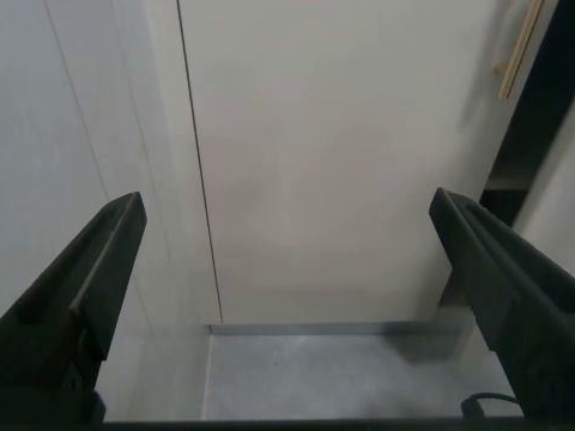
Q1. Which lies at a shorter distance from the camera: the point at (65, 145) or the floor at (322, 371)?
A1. the point at (65, 145)

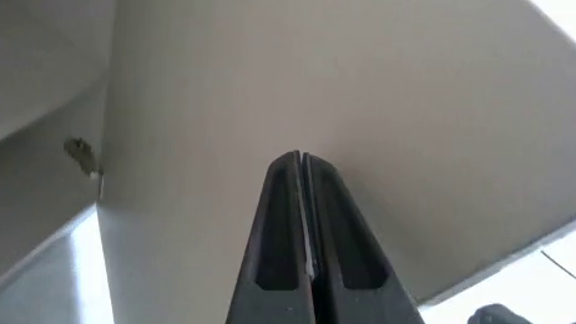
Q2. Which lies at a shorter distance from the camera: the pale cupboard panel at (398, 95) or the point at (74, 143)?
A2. the pale cupboard panel at (398, 95)

